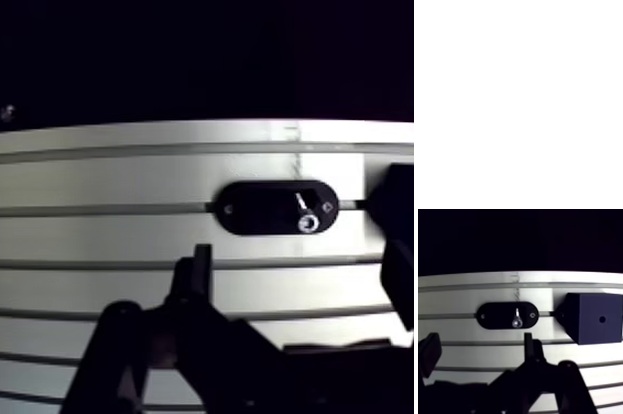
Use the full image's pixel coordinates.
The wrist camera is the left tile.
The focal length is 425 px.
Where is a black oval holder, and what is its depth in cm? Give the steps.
Pixel: (277, 207)
Edge pixels: (212, 208), (339, 208)
Size in pixels = 339 - 212 = 127 px
Real size ≈ 10.8 cm
Distance = focal length × real size / size in pixels = 425 × 10.8 / 127 = 36.1 cm
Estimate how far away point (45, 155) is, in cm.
35.4
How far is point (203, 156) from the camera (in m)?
0.351
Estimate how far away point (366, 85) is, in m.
0.349
